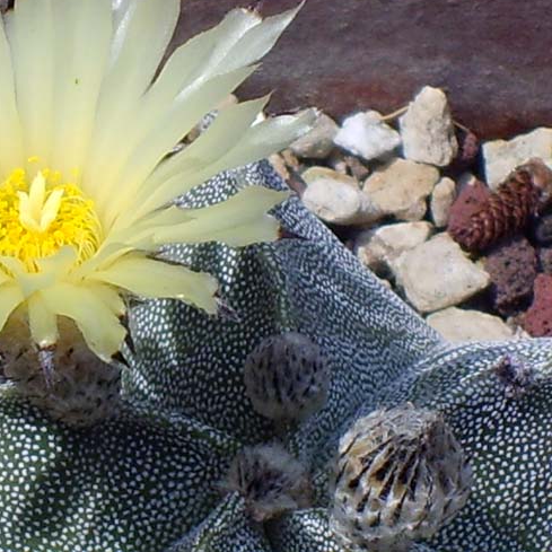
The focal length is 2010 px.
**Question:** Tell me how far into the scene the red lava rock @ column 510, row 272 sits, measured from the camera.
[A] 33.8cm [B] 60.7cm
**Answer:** [A]

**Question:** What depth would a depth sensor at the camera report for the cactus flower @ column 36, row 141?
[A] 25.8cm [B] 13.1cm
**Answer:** [A]

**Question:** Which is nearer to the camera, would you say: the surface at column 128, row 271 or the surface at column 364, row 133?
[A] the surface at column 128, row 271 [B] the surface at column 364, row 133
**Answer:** [A]

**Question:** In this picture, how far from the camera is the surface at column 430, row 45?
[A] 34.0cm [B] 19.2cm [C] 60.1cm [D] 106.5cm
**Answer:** [A]

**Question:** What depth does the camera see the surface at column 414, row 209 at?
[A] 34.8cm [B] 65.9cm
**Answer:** [A]

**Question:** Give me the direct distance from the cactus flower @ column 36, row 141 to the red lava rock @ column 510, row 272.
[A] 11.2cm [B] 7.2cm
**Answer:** [A]

